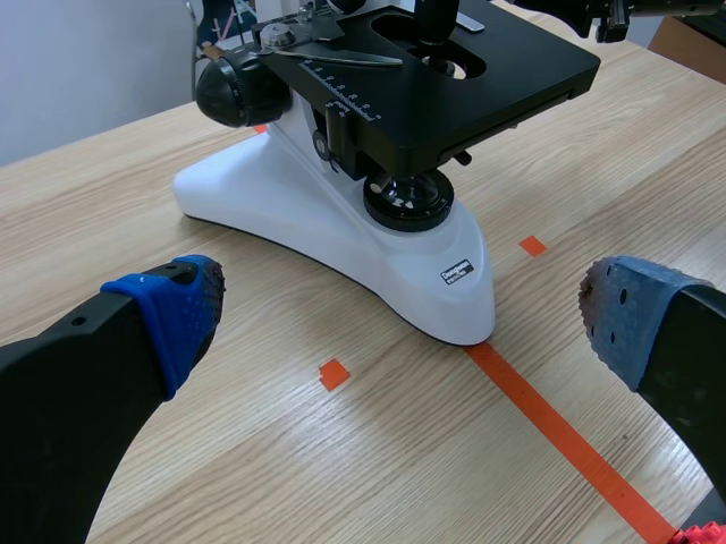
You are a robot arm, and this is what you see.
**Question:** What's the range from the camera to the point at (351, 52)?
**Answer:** The depth is 24.3 cm.

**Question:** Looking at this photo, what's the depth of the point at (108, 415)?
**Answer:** Close to 7.8 cm.

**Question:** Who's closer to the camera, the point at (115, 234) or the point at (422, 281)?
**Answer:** That's the point at (422, 281).

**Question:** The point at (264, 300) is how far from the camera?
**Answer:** 36.1 cm from the camera.

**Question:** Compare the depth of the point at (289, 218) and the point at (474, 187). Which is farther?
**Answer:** The point at (474, 187) is the farther one.

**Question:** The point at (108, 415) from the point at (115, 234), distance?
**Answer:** 38.0 cm or so.

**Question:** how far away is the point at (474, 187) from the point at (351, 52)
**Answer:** Roughly 23.9 cm.

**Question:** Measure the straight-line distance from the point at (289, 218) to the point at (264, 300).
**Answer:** About 7.0 cm, straight-line.

